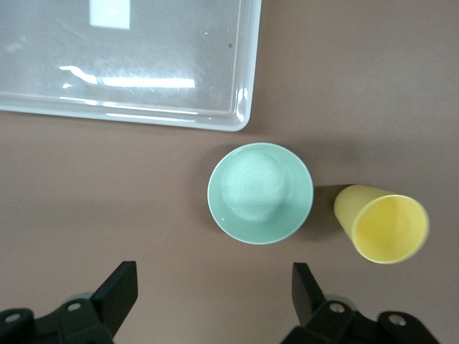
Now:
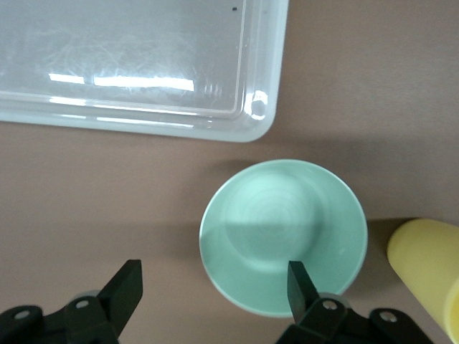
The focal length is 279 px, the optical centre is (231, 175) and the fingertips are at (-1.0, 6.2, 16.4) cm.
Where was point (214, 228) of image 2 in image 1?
[217, 190]
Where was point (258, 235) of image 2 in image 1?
[246, 195]
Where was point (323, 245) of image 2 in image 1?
[289, 202]
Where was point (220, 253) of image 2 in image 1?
[221, 206]
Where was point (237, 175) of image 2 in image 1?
[230, 152]
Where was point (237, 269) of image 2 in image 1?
[232, 217]
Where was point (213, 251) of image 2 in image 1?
[217, 205]
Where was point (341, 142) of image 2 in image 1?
[301, 132]
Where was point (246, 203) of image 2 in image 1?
[238, 174]
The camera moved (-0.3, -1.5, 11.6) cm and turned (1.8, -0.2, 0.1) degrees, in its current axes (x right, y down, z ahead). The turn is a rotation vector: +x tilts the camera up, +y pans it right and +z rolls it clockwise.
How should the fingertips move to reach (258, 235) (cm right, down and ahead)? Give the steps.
In image 1: (246, 195)
Lens distortion: small
Corrected for the turn = (246, 195) rotated by (-1.8, 0.2, -0.1) degrees = (247, 204)
Parallax in y = 204 - 235 = -31 px
Pixels from centre = 204 - 175 = 29 px
Depth = (focal length * move down - pixels from centre * move ahead) / parallax = (279 * (-1.5) - 29 * 11.6) / (-31) = (-418.5 - 336.4) / (-31) = -754.9 / (-31) = 24.4 cm
Right of the camera = (x - centre x) * depth / focal length = (258 - 231) * 24.4 / 279 = 2.4 cm
Down from the camera = (y - centre y) * depth / focal length = (235 - 175) * 24.4 / 279 = 5.2 cm
From the fingertips = (right, down, depth) - fingertips = (2.4, 5.2, 24.4) - (-1.0, 6.2, 16.4) = (3.4, -1.0, 8.0) cm
Between the fingers? no
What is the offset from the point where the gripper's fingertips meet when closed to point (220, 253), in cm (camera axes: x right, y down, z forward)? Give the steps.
In image 1: (221, 206)
Lens distortion: small
Corrected for the turn = (221, 206) rotated by (-1.8, 0.2, -0.1) degrees = (222, 215)
Parallax in y = 215 - 253 = -38 px
Pixels from centre = 215 - 175 = 40 px
Depth = (focal length * move down - pixels from centre * move ahead) / parallax = (279 * (-1.5) - 40 * 11.6) / (-38) = (-418.5 - 464) / (-38) = -882.5 / (-38) = 23.2 cm
Right of the camera = (x - centre x) * depth / focal length = (220 - 231) * 23.2 / 279 = -0.9 cm
Down from the camera = (y - centre y) * depth / focal length = (253 - 175) * 23.2 / 279 = 6.5 cm
From the fingertips = (right, down, depth) - fingertips = (-0.9, 6.5, 23.2) - (-1.0, 6.2, 16.4) = (0.1, 0.3, 6.8) cm
Between the fingers? no
